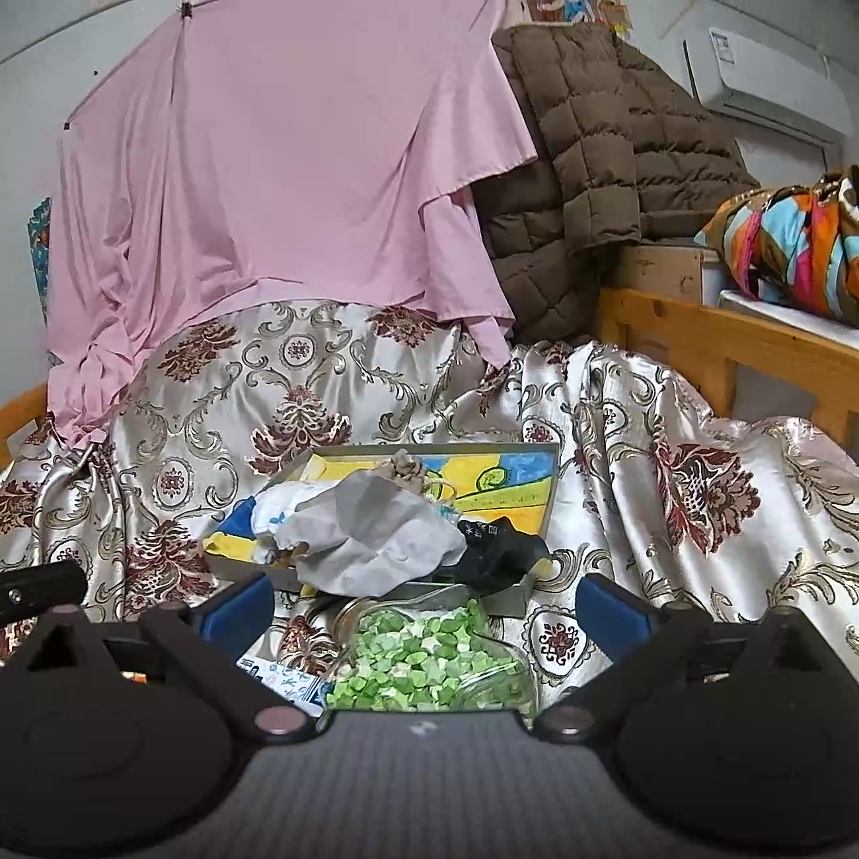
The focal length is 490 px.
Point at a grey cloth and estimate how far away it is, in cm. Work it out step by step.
Location: (373, 538)
Opposite edges: (300, 581), (428, 503)
Size in the image = √((428 - 300)² + (581 - 503)²) = 150 px
True size ≈ 12.9 cm
Distance from the camera = focal length × true size / size in the image = 490 × 12.9 / 150 = 42.1 cm
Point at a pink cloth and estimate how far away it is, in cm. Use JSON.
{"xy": [256, 156], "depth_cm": 93.9}
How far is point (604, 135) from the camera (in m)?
0.595
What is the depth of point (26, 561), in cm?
39.9
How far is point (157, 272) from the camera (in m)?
0.981
